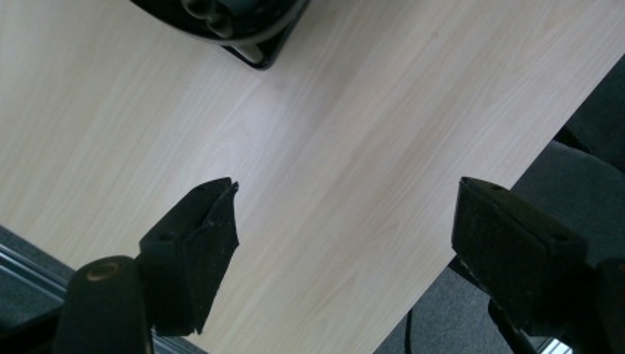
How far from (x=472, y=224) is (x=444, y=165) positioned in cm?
23.9

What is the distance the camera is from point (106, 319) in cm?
5.2

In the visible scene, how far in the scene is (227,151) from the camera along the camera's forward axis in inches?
12.42

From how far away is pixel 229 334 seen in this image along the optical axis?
1.164 ft

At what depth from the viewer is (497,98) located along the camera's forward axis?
0.986ft

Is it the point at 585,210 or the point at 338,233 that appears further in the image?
the point at 585,210

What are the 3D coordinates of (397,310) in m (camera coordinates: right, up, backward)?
(0.091, -0.144, -0.344)

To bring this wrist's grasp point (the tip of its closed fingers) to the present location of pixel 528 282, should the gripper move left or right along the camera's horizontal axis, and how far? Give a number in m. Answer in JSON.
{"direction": "right", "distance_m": 0.037}

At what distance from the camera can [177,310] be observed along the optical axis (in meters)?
0.069

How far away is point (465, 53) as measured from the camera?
11.59 inches

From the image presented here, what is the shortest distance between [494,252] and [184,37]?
0.310 metres

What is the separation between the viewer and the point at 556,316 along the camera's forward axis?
0.222 feet

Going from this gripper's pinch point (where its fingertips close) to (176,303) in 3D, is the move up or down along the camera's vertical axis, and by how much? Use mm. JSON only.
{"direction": "down", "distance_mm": 19}

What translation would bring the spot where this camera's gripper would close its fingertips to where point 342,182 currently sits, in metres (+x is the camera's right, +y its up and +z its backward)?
(0.020, 0.002, -0.206)

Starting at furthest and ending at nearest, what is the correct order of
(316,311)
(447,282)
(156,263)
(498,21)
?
(447,282)
(316,311)
(498,21)
(156,263)

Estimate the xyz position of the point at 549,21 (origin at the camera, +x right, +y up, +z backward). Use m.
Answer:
(0.214, 0.141, -0.287)

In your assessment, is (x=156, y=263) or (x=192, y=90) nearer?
(x=156, y=263)

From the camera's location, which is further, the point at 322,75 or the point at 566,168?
the point at 566,168

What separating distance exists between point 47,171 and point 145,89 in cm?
13.6

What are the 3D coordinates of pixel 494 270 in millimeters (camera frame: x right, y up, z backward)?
(46, -24, -81)

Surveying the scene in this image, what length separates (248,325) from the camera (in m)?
0.352

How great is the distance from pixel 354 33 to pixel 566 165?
1.161 feet

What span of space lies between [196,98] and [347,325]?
28.4cm

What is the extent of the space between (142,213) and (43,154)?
0.114m

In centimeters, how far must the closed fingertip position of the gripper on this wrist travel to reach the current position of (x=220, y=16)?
13.2

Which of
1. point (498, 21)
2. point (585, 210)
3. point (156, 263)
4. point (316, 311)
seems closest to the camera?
point (156, 263)

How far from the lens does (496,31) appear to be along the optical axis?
0.952ft
